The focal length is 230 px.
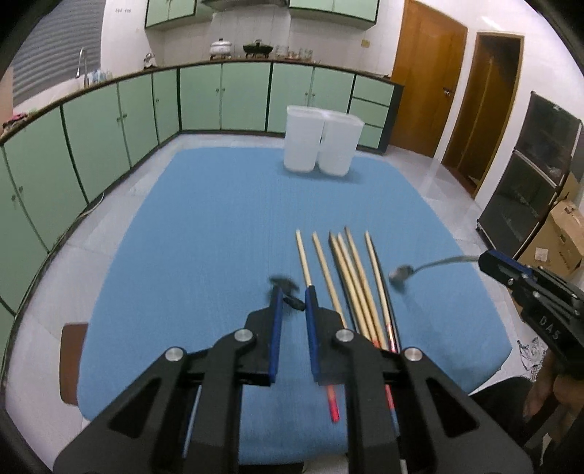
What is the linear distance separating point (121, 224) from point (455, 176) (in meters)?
3.195

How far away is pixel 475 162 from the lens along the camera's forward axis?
220.5 cm

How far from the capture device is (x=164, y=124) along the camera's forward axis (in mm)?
1648

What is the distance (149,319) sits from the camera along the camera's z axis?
193 mm

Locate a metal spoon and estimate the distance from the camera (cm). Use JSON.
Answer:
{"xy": [405, 273], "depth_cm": 26.2}

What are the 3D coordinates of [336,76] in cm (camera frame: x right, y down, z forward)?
(37.4, -142.9, 155.9)

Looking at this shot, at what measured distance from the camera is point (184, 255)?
0.262 m

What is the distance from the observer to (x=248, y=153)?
1.625 feet

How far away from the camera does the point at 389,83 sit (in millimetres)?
1532

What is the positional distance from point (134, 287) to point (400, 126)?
9.623 feet

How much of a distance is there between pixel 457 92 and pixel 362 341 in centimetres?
322.3

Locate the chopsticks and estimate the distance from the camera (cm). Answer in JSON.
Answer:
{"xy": [350, 277], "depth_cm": 26.3}

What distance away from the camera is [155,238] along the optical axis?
0.277 m

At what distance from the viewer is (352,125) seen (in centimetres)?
37.8

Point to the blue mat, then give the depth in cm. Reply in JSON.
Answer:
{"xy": [219, 219], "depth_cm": 31.8}

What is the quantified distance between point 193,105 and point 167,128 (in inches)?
14.20

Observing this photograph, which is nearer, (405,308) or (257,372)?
(257,372)

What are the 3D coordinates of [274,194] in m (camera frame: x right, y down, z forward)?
(-0.033, -0.076, 0.379)

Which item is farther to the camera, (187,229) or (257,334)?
(187,229)

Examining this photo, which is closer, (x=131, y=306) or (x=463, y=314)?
(x=131, y=306)
